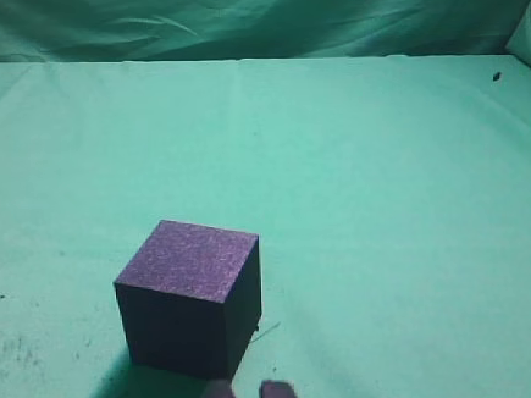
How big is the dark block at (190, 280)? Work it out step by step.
Actual size: about 7.4 cm
Edges: (176, 371), (199, 226)
Size in pixels = sqrt((199 - 176)^2 + (371 - 226)^2) = 147 px
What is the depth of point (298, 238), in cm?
39.3
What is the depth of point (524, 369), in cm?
29.7
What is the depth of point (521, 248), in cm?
37.4
